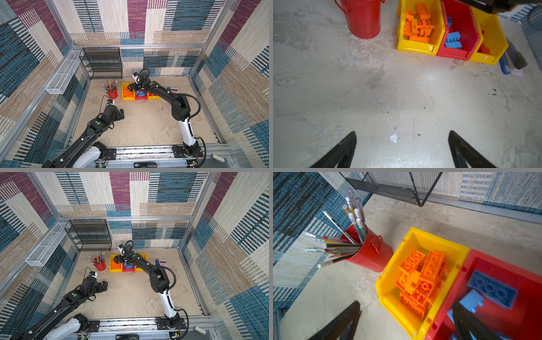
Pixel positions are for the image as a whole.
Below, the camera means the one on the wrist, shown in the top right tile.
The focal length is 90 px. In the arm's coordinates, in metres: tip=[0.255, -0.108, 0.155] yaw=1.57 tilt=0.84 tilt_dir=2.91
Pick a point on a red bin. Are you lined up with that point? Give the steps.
Red bin: pixel (453, 56)
Where the gripper would land, going straight down: (386, 124)
Offset right in the picture ≈ 0.195 m
Offset up in the picture ≈ 0.183 m
Picture right, in the arm's axes = (cos(yaw), sin(yaw)) = (cos(1.57), sin(1.57)) = (0.001, 1.000)
Picture up, in the arm's axes = (-sin(yaw), cos(yaw)) = (-1.000, 0.001)
Move = offset right × picture right + offset up × picture up = 0.195 × (0.001, 1.000) + 0.183 × (-1.000, 0.001) = (-0.183, 0.195) m
New position = tip + move = (0.255, -0.108) + (-0.183, 0.195) = (0.072, 0.087) m
Distance to move = √((-0.183)² + 0.195²) = 0.267 m
Lined up (within 0.02 m)? 0.267 ≥ 0.02, so no
